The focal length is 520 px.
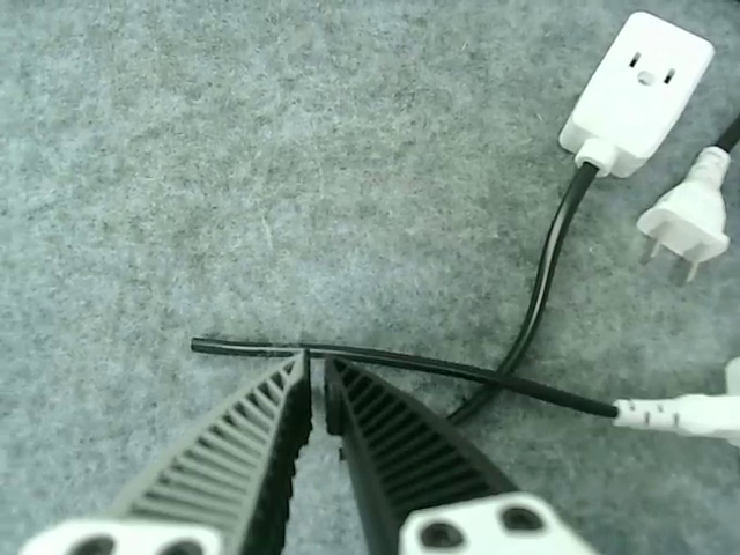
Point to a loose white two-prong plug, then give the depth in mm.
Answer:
(688,221), 160 mm

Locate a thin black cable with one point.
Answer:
[405,365]

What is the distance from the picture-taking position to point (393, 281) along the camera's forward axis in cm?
17.1

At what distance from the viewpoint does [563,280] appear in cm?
16.9

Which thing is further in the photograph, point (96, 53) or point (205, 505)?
point (96, 53)

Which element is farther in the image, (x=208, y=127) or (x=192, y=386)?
(x=208, y=127)

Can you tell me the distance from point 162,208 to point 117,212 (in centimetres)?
1.5

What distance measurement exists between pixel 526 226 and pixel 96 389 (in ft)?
0.484

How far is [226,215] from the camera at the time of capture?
17.9 centimetres

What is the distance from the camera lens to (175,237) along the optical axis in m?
0.177

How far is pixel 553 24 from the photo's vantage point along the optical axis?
0.198 metres

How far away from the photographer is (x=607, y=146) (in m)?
0.165

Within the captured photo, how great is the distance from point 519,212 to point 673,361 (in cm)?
6.6

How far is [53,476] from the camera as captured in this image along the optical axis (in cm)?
15.7

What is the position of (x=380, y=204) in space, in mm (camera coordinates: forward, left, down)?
(179, -4, -25)

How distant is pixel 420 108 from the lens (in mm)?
190

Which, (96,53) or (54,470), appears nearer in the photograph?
(54,470)

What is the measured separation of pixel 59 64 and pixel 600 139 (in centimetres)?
19.8

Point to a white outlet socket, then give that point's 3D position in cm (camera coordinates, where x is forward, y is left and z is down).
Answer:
(636, 75), at (16.8, -8.6, -6.5)

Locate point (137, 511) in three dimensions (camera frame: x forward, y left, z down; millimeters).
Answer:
(75, 33, 34)
